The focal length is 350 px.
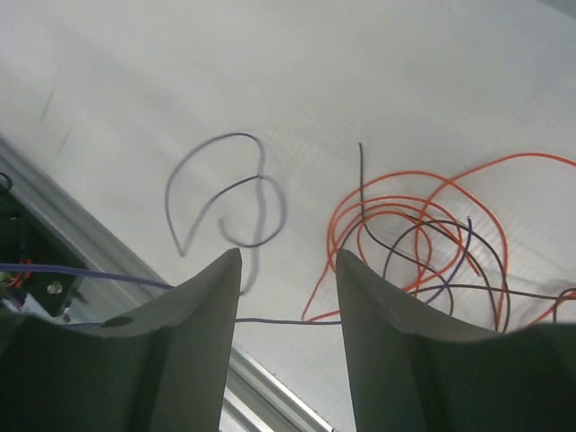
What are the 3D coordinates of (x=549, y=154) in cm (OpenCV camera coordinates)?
(16.8, -4.3, 22.4)

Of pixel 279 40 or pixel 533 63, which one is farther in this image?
pixel 279 40

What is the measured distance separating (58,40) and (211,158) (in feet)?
0.723

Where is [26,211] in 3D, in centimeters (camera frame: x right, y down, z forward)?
(-28.7, -1.0, 38.0)

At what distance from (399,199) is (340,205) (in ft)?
0.142

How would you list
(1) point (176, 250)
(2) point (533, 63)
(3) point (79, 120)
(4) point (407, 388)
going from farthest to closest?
(3) point (79, 120) → (1) point (176, 250) → (2) point (533, 63) → (4) point (407, 388)

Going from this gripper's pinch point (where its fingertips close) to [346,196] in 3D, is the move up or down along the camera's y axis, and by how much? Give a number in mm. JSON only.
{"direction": "up", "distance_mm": 36}

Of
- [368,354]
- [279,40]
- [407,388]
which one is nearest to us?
[407,388]

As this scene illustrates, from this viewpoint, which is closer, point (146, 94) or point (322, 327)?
point (322, 327)

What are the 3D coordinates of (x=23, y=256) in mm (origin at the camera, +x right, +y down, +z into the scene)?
(-283, 38, 370)

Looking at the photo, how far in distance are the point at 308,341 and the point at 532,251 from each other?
0.571ft

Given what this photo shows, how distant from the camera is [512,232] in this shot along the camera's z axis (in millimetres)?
233

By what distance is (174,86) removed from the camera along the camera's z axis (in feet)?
1.028

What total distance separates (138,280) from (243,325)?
11.8 cm

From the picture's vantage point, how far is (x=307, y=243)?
0.281 metres

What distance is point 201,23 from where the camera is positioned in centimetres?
30.1

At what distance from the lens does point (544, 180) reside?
0.739 feet

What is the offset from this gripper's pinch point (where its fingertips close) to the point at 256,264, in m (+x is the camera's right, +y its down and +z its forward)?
(-0.026, 0.019, 0.147)

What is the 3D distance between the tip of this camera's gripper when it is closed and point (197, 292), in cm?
5.8

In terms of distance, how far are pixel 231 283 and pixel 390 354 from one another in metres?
0.071

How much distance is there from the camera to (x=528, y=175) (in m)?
0.228

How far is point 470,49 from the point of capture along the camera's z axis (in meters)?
0.235

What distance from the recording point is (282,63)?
0.915 ft

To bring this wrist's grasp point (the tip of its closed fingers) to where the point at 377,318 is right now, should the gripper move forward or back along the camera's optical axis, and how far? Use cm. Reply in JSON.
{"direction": "back", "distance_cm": 6.8}

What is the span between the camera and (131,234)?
34.0cm

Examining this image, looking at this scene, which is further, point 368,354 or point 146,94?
point 146,94

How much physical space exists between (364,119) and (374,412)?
0.217 m
